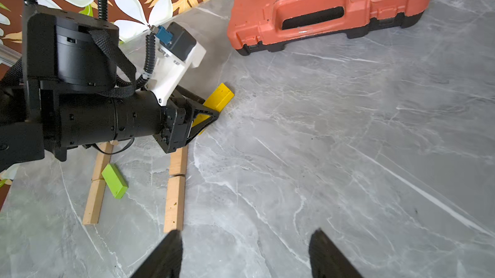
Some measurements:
Do we move right or left to line up with the yellow block near <223, 95>?
left
if the hand moves 100 millimetres straight ahead, does it still fall short of the yellow block near <223, 95>
(yes/no)
Yes
